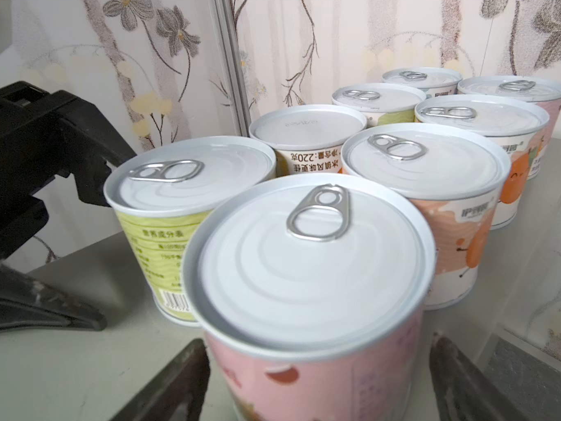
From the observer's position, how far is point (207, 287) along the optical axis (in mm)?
80

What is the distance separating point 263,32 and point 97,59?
1.139 ft

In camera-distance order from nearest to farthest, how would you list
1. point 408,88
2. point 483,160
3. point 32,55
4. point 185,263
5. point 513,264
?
point 185,263 < point 483,160 < point 513,264 < point 408,88 < point 32,55

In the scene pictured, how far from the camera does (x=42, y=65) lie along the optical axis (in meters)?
0.566

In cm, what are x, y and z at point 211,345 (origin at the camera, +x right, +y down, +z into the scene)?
(-1.6, 3.2, 7.4)

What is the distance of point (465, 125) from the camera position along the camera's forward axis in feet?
0.488

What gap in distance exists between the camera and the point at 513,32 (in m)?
0.312

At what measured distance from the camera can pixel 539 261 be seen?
1.287 ft

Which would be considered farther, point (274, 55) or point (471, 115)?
point (274, 55)

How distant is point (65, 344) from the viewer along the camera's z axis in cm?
14.7

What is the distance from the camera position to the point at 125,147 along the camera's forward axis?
18.0 centimetres

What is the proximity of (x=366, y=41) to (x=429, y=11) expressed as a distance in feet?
0.379

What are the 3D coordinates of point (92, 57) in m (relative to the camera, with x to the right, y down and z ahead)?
(-0.369, -0.289, 0.600)

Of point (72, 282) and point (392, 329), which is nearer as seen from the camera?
point (392, 329)

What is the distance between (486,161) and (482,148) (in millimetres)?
13

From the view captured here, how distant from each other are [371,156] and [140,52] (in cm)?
68.7

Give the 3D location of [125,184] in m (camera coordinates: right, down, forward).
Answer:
(-0.069, -0.012, 0.136)

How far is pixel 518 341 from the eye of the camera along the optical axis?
0.441 meters

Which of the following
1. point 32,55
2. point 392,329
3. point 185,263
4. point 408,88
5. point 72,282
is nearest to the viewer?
point 392,329

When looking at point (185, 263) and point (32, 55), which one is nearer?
point (185, 263)

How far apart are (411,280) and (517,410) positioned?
0.035m

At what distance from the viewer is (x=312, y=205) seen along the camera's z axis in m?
0.103

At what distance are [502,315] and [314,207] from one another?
0.344 feet
